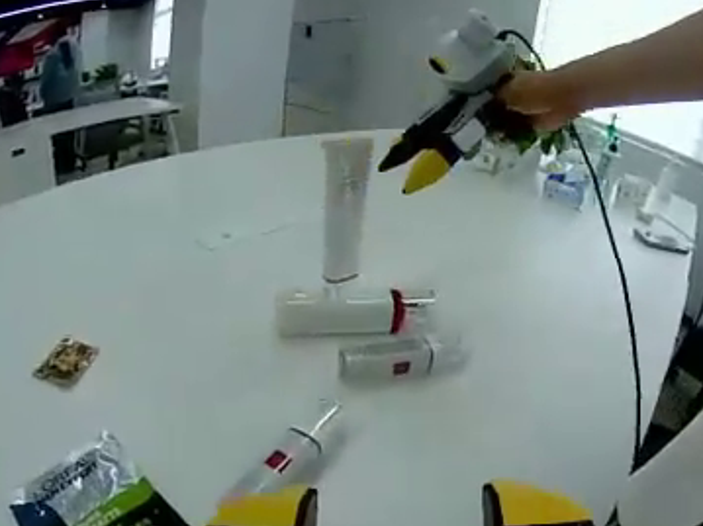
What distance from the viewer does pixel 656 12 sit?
1.562 m

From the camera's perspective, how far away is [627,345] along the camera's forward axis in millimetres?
435

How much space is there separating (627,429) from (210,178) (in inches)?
34.59

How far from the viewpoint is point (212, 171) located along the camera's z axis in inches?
36.44

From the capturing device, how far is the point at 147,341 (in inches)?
15.44

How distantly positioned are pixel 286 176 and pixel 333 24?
9.424 ft

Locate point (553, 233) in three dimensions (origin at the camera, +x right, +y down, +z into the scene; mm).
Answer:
(393, -64, 743)

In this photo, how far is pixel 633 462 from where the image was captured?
0.909ft

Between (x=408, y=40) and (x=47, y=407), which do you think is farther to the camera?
(x=408, y=40)

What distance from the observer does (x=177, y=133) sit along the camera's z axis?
2790 mm

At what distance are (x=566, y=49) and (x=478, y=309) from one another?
2.376 metres

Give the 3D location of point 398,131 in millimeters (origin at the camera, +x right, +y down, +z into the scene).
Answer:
(170, -500, 1514)

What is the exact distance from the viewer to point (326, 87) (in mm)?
3359

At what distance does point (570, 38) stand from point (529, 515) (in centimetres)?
272.1

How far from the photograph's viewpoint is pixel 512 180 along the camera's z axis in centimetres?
107.2

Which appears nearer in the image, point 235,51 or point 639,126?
point 639,126

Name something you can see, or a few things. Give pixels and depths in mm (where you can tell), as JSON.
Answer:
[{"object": "printed sachet", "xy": [104, 519], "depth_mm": 212}, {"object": "small clear bottle", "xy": [402, 360]}, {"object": "white tube", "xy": [345, 206], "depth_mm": 417}, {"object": "slim tube", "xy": [286, 456], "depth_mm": 257}, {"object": "small brown packet", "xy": [67, 362], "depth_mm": 346}, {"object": "round white table", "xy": [140, 274], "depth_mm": 504}]

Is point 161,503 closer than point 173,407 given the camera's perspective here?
Yes
